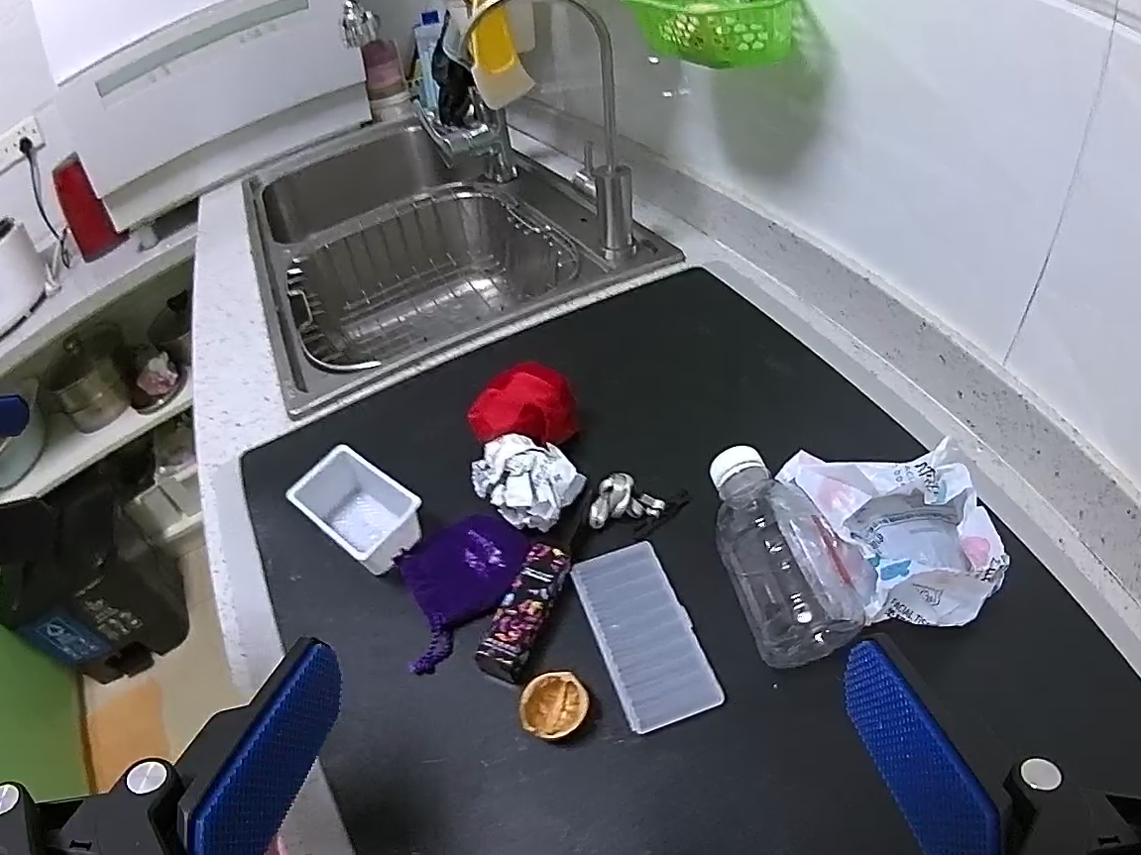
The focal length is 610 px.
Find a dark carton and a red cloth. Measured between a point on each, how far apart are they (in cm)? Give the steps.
Dark carton: at (525, 608), depth ~ 31.8 cm
Red cloth: at (525, 400), depth ~ 38.0 cm
Offset in the image plane ~ 11.8 cm
Depth offset = 38.0 - 31.8 = 6.2 cm
Straight-line distance = sqrt(offset in the image plane**2 + depth offset**2) = sqrt(11.8**2 + 6.2**2) = 13.3 cm
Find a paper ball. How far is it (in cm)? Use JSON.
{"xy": [525, 480], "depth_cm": 34.5}
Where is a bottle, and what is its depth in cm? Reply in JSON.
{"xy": [783, 569], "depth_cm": 30.6}
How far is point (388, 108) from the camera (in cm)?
97.6
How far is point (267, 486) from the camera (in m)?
0.409
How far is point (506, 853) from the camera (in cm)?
25.4
